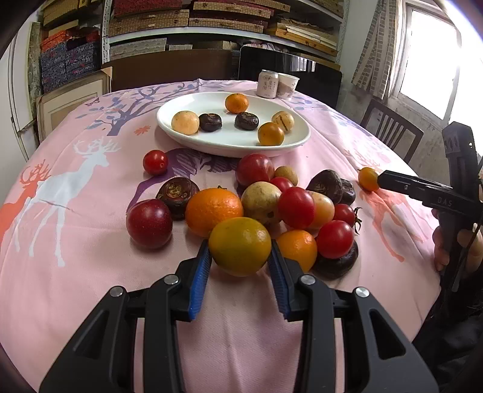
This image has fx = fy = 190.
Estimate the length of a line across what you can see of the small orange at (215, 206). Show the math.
Actual size: about 4.2 cm
Edge pixels: (187, 224), (235, 194)
Size in the image = sqrt((235 - 187)^2 + (224 - 194)^2) = 57 px
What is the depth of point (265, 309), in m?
0.114
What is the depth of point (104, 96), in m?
0.452
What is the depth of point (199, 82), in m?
0.553
